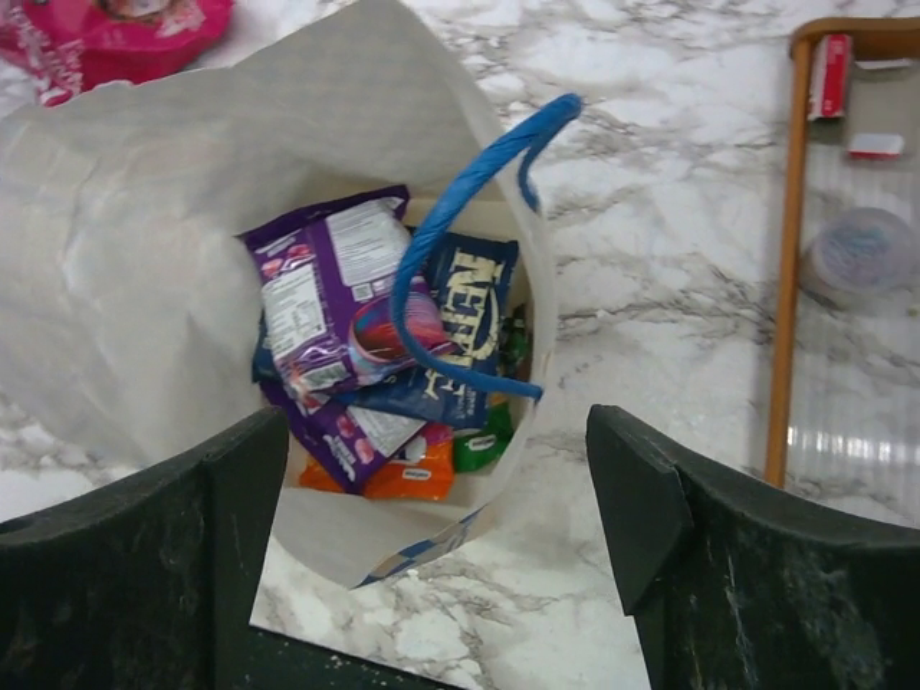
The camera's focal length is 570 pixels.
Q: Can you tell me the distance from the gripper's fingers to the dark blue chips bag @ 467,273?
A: That's about 27.2 cm.
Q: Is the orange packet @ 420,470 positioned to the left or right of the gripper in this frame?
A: Looks like left.
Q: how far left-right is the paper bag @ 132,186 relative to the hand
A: Maybe 19.9 cm left.
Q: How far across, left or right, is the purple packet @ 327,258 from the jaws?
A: My estimate is 8.7 cm left.
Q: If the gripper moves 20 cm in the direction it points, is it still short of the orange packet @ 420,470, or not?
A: No
